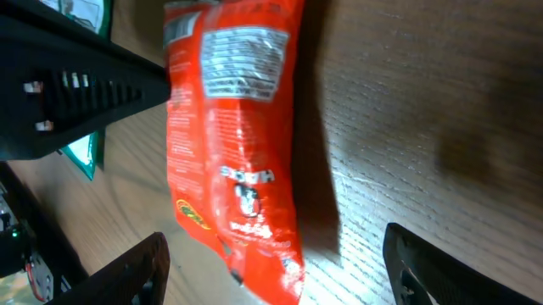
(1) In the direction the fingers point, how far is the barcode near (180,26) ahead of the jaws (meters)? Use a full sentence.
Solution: Moving straight along its axis, the tool tip reaches the level of the barcode near (180,26) after 0.085 m.
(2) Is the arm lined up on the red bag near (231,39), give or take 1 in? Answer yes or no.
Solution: no
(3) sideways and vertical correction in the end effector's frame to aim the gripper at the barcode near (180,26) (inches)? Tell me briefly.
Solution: Move the gripper 1.8 in left and 2.8 in up.
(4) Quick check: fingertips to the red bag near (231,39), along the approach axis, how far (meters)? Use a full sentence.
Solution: For the fingertips to be even with the red bag near (231,39), the arm must advance 0.057 m.
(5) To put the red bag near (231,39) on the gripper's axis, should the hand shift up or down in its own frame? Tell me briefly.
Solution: It's up in the gripper's frame.
